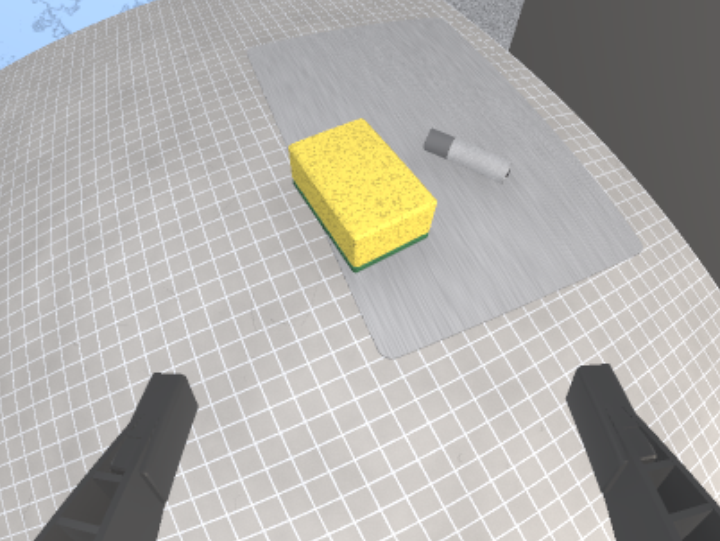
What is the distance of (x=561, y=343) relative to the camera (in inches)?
9.96

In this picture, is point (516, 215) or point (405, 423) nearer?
point (405, 423)

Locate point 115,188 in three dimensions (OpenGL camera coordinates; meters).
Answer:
(-0.193, 0.066, -0.307)

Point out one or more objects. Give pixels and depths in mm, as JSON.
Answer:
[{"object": "battery", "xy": [468, 154], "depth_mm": 307}, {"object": "sponge", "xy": [360, 192], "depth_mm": 255}]

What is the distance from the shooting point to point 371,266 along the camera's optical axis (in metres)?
0.274

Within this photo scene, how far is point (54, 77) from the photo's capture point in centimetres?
39.8

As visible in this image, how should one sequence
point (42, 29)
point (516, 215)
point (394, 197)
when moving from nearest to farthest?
point (394, 197)
point (516, 215)
point (42, 29)

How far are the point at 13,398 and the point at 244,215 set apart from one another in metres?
0.206

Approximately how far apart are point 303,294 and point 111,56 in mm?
392

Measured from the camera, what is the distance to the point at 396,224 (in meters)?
0.249

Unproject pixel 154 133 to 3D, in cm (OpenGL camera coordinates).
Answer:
(-17.6, 11.9, -33.9)

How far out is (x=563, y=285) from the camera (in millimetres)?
272

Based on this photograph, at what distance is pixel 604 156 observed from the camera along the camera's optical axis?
1.128 ft

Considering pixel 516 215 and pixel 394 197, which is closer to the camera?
pixel 394 197

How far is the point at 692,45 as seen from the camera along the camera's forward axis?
18.66 inches

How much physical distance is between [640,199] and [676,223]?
45.0cm

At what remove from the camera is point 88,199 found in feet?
0.991

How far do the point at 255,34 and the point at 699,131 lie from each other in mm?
655
